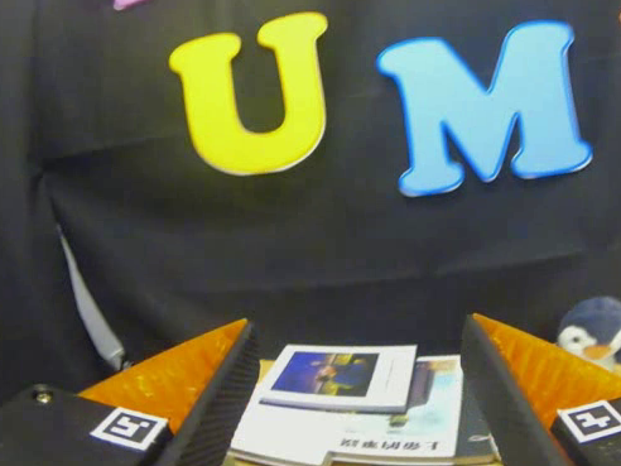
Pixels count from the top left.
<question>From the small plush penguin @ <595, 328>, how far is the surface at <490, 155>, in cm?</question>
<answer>approx. 37.3 cm</answer>
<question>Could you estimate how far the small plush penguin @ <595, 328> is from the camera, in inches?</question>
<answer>approx. 15.8 in</answer>
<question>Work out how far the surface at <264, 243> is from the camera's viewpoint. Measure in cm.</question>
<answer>approx. 80.9 cm</answer>
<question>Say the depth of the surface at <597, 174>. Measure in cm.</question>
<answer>approx. 58.0 cm</answer>
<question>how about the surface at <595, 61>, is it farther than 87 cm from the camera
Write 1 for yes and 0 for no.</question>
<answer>0</answer>
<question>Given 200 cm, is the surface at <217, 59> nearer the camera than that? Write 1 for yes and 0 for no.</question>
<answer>1</answer>
